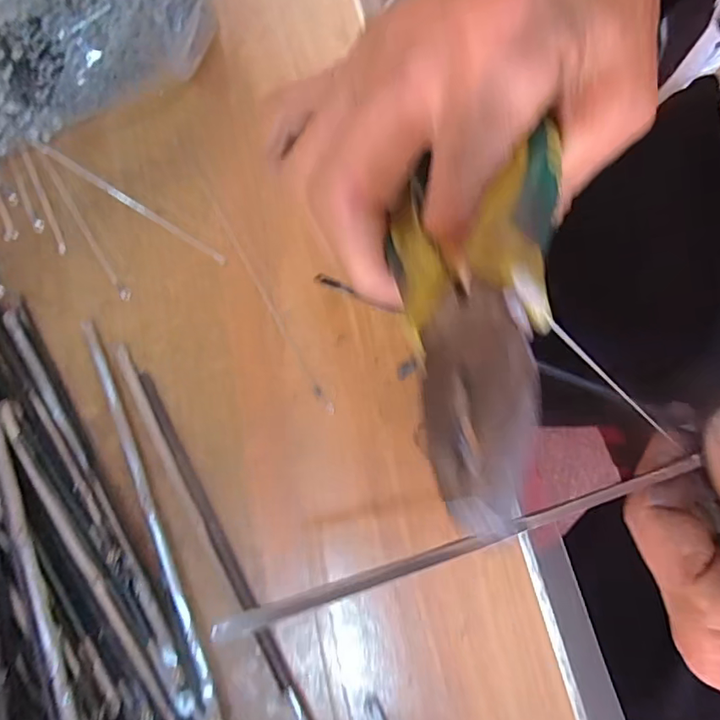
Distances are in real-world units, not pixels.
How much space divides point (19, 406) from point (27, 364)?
21 mm

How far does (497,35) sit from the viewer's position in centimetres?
10.9

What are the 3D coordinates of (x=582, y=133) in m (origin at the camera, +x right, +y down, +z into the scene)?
(0.061, -0.062, 0.134)

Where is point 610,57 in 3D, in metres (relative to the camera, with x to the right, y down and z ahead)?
(0.065, -0.078, 0.125)

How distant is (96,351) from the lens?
241 millimetres

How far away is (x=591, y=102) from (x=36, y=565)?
256 mm

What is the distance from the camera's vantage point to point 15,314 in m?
0.247

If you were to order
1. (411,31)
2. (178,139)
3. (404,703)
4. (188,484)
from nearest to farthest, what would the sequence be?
(411,31) → (404,703) → (188,484) → (178,139)

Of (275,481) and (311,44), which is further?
(311,44)

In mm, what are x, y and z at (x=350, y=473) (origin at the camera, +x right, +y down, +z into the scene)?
(-4, 49, 218)

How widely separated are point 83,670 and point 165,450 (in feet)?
0.272

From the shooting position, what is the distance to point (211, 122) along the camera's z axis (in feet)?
0.877

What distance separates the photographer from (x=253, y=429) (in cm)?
22.5

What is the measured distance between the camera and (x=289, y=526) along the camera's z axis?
213 millimetres

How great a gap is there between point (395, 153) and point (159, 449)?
167mm

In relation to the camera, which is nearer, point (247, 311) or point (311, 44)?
point (247, 311)

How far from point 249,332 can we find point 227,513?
0.081 metres

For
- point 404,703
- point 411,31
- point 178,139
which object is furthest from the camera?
point 178,139

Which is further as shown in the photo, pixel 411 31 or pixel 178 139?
pixel 178 139

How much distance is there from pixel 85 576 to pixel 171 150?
8.12 inches

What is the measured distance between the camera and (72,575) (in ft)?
0.678

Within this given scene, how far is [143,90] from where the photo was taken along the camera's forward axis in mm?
270

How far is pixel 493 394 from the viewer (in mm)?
92
